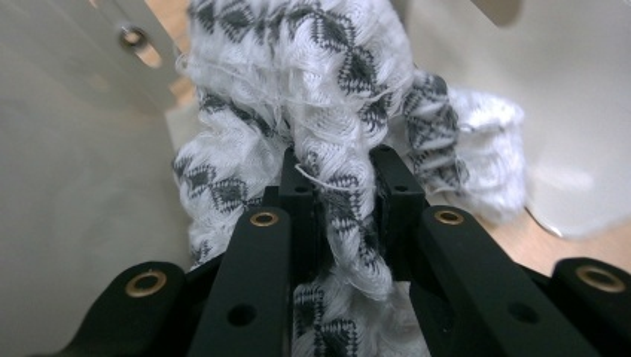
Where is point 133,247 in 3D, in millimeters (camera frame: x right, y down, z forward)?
(-69, 26, 122)

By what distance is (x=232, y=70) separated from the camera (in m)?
0.100

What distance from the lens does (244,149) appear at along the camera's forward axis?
104mm

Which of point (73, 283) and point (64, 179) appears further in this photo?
point (64, 179)

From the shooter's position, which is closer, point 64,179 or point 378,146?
point 378,146

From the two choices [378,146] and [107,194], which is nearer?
[378,146]

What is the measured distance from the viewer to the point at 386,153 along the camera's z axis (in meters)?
0.098

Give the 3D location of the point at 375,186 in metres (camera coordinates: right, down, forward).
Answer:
(0.016, 0.002, 0.087)

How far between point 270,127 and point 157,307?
6.5 centimetres

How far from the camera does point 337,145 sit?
87mm

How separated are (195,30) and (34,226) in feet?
0.357

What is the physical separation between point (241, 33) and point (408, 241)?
0.077 meters

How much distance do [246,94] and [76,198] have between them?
95 mm

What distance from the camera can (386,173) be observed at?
8.7 cm

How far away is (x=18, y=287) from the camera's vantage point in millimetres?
123

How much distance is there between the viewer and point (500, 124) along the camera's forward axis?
0.328 ft

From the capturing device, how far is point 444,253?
0.207 ft

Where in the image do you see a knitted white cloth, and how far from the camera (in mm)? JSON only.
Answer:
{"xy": [335, 112], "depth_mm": 86}
